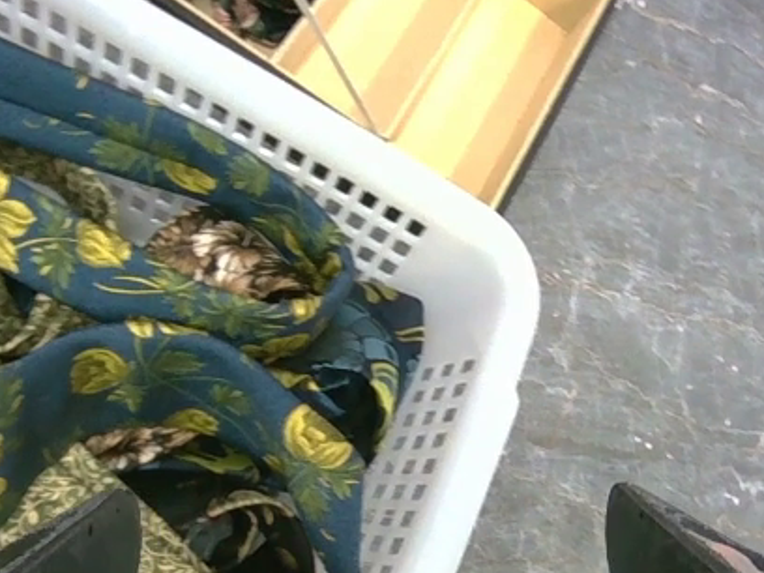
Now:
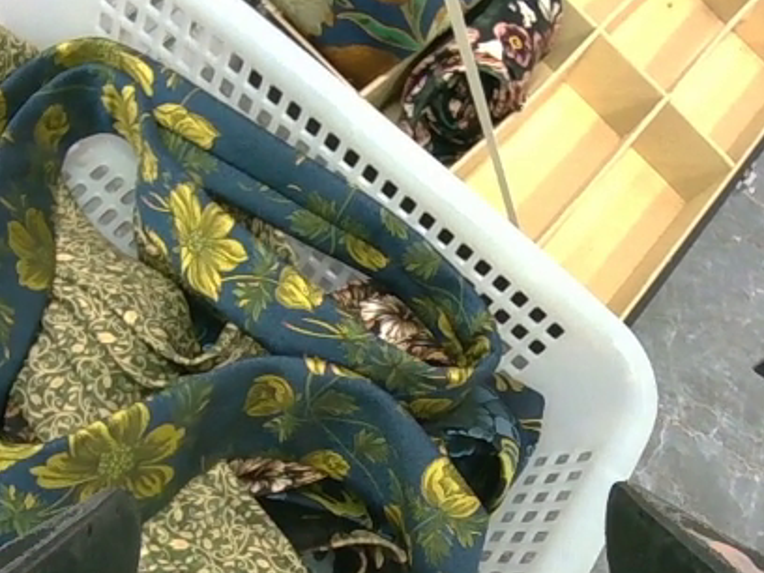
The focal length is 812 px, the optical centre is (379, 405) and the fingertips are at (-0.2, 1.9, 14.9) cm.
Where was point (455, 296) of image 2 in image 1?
[296, 211]
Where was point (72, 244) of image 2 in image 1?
out of view
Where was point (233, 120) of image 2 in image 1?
out of view
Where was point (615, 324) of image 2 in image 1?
[479, 211]
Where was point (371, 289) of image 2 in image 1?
[203, 217]
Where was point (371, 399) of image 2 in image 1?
[212, 353]
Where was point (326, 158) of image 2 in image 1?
[113, 73]
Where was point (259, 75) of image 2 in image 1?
out of view
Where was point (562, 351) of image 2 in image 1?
[429, 249]
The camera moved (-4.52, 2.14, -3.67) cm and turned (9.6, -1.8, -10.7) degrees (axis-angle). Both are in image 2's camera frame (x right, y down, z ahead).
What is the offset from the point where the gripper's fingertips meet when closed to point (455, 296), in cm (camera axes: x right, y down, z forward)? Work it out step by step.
Match in image 1: (296, 211)
Lens distortion: small
With the camera's turn undone = (296, 211) rotated by (-9.6, 1.8, 10.7) degrees = (347, 341)
Parallax in x = 347 - 455 = -108 px
Pixels from centre = 347 - 379 = -32 px
Depth = (focal length * move right - pixels from centre * move ahead) / parallax = (812 * (-4.52) - (-32) * (-3.67)) / (-108) = (-3670.24 - 117.44) / (-108) = -3787.68 / (-108) = 35.1 cm
Right of the camera = (x - centre x) * depth / focal length = (455 - 379) * 35.1 / 812 = 3.3 cm
Down from the camera = (y - centre y) * depth / focal length = (296 - 405) * 35.1 / 812 = -4.7 cm
Offset = (right, down, depth) - fingertips = (3.3, -4.7, 35.1) - (-0.2, 1.9, 14.9) = (3.5, -6.6, 20.2) cm
Between the fingers? no
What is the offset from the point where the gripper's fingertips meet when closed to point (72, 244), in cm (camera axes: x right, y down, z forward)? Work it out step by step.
Match in image 1: out of view, so can't triangulate
Estimated depth: about 34.9 cm
Right of the camera = (x - centre x) * depth / focal length = (72 - 379) * 34.9 / 812 = -13.2 cm
Down from the camera = (y - centre y) * depth / focal length = (244 - 405) * 34.9 / 812 = -6.9 cm
Offset = (right, down, depth) - fingertips = (-13.2, -6.9, 34.9) - (-0.2, 1.9, 14.9) = (-13.0, -8.8, 20.0) cm
Between the fingers? no
